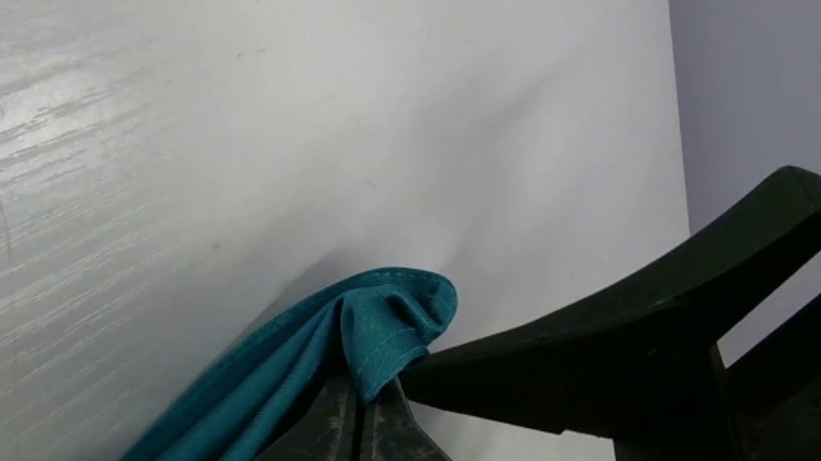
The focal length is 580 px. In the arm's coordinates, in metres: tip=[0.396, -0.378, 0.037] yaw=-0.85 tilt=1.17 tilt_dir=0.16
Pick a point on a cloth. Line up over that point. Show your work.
Cloth: at (382, 316)
Going straight down, the gripper lands at: (302, 375)
Error right in the image ≈ 0.000 m
Error up in the image ≈ 0.017 m
Image right, in the arm's axes = (cos(yaw), sin(yaw)) = (cos(-0.85), sin(-0.85)) = (0.660, -0.751)
Image up, in the arm's axes = (-sin(yaw), cos(yaw)) = (0.751, 0.660)
Move = error right × image right + error up × image up = 0.000 × (0.660, -0.751) + 0.017 × (0.751, 0.660) = (0.013, 0.011) m
Goal = tip + move = (0.396, -0.378) + (0.013, 0.011) = (0.409, -0.367) m
Length of the move = √(0.013² + 0.011²) = 0.017 m
Lined up before the move (within 0.02 m)? 0.017 < 0.02, so yes
